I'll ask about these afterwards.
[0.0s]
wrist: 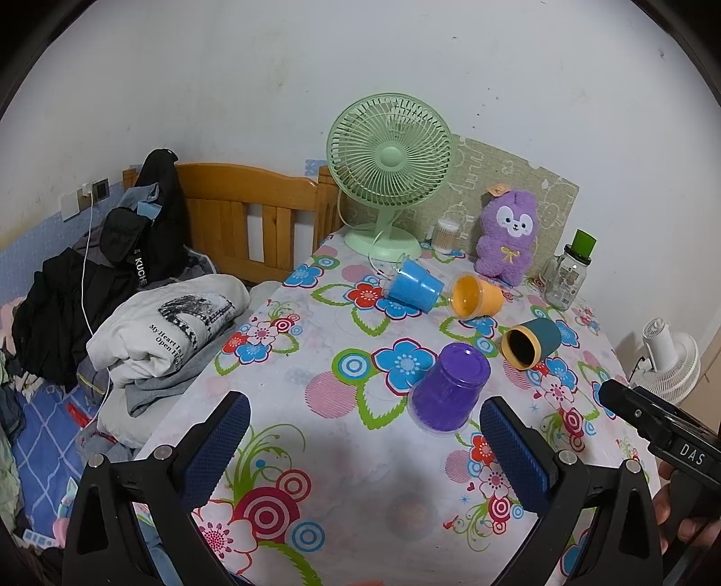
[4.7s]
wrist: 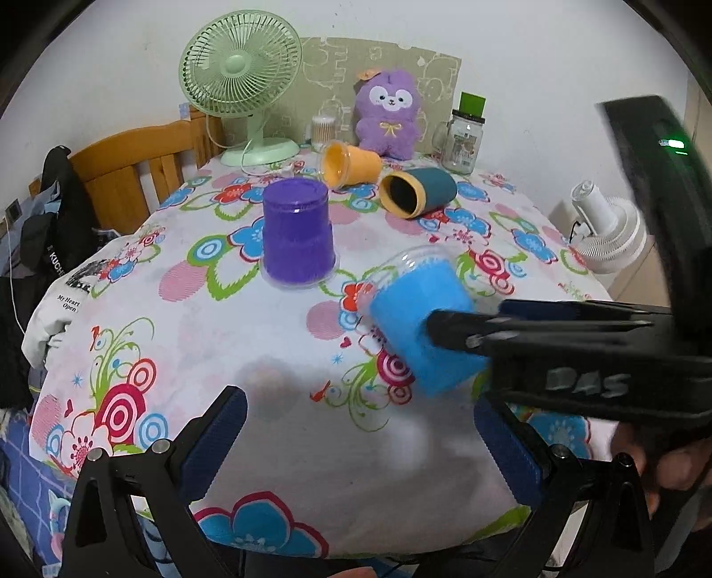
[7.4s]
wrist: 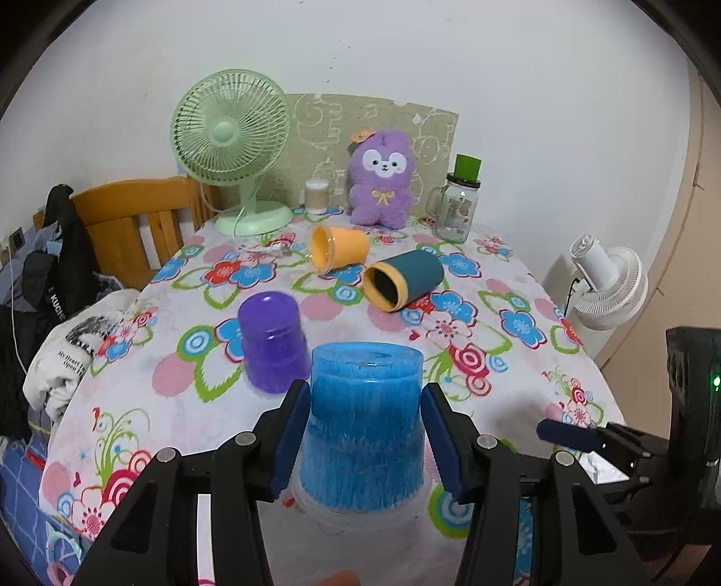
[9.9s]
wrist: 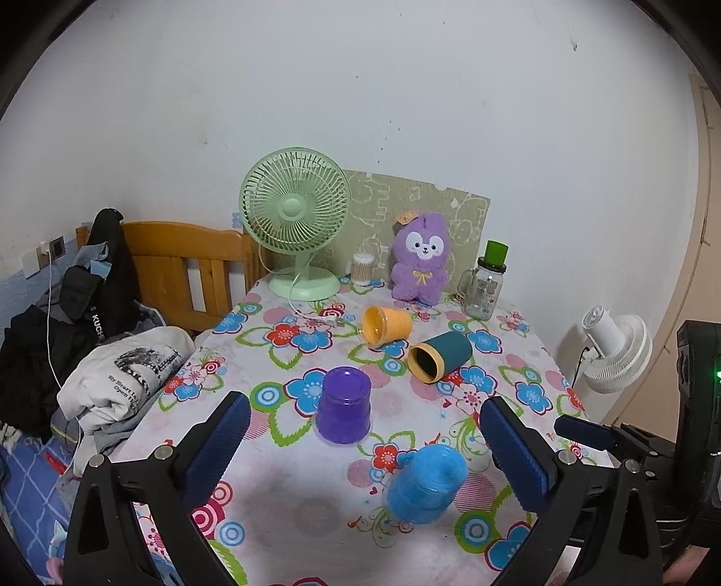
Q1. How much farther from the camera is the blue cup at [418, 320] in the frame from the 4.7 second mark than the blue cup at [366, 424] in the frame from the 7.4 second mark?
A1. 2.4 inches

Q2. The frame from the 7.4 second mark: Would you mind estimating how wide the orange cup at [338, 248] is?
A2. 2.4 inches

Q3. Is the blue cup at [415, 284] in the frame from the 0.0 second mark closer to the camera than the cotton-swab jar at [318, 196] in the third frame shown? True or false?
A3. True

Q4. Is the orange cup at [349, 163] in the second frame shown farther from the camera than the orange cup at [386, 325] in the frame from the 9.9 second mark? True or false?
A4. False

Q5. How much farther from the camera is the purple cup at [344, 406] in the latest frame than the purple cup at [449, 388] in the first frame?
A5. 1.7 inches

